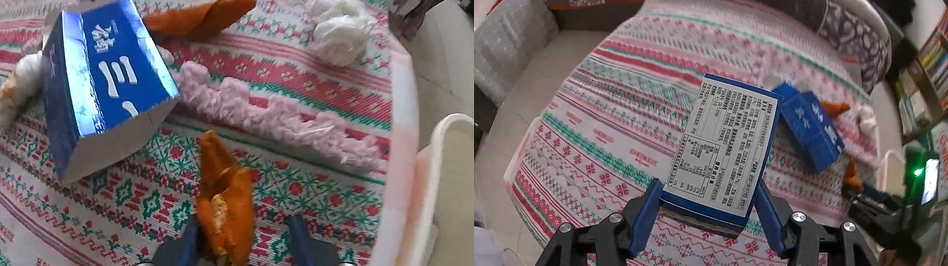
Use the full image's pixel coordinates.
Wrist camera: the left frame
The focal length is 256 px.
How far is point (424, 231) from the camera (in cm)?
12.4
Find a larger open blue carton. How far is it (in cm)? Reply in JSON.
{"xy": [106, 84], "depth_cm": 11.0}
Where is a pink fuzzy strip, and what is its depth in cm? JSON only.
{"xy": [268, 113], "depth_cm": 12.7}
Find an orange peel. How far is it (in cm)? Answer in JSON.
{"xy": [227, 204], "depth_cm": 11.1}
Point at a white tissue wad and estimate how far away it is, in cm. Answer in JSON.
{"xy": [338, 30], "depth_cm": 12.8}
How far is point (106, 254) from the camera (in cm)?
11.9
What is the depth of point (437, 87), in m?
0.486
